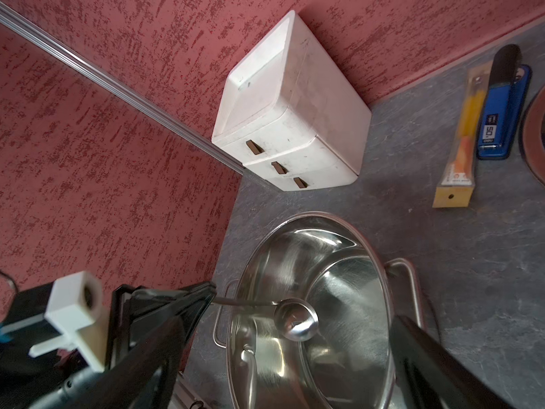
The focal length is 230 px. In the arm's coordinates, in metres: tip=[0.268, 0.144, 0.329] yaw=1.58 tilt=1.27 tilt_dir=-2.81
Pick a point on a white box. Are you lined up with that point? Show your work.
White box: at (290, 101)
Going straight down, the gripper lands at: (476, 374)
Offset right in the picture ≈ -0.065 m
Offset up in the picture ≈ 0.343 m
Picture right, in the arm's axes = (cos(yaw), sin(yaw)) = (cos(1.58), sin(1.58)) = (-0.009, 1.000)
Picture up, in the arm's axes = (-sin(yaw), cos(yaw)) = (-1.000, -0.009)
Move = offset right × picture right + offset up × picture up = -0.065 × (-0.009, 1.000) + 0.343 × (-1.000, -0.009) = (-0.342, -0.068) m
New position = tip + move = (0.268, 0.144) + (-0.342, -0.068) = (-0.074, 0.076) m
Distance to move = √((-0.342)² + (-0.068)²) = 0.349 m
Lined up (within 0.02 m)? 0.349 ≥ 0.02, so no
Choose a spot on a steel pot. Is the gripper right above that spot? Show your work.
Steel pot: at (315, 261)
Going straight down, the gripper lands at: (476, 374)
Offset right in the picture ≈ -0.169 m
Offset up in the picture ≈ 0.163 m
Picture right, in the arm's axes = (cos(yaw), sin(yaw)) = (cos(1.58), sin(1.58)) = (-0.009, 1.000)
Picture up, in the arm's axes = (-sin(yaw), cos(yaw)) = (-1.000, -0.009)
Move = offset right × picture right + offset up × picture up = -0.169 × (-0.009, 1.000) + 0.163 × (-1.000, -0.009) = (-0.161, -0.170) m
New position = tip + move = (0.268, 0.144) + (-0.161, -0.170) = (0.107, -0.026) m
Distance to move = √((-0.161)² + (-0.170)²) = 0.234 m
Lined up (within 0.02 m)? 0.234 ≥ 0.02, so no
